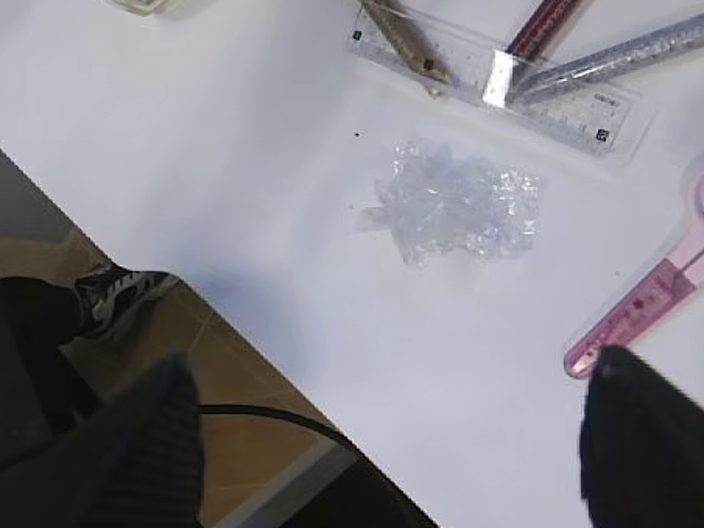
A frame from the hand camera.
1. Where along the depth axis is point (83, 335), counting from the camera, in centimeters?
I'd estimate 152.0 cm.
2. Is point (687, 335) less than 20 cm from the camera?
no
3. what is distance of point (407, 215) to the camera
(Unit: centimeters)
Depth: 40.9 cm.
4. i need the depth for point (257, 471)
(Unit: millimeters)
Approximately 1387 mm.
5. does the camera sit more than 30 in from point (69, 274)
yes
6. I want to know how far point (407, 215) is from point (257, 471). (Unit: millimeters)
approx 1070 mm
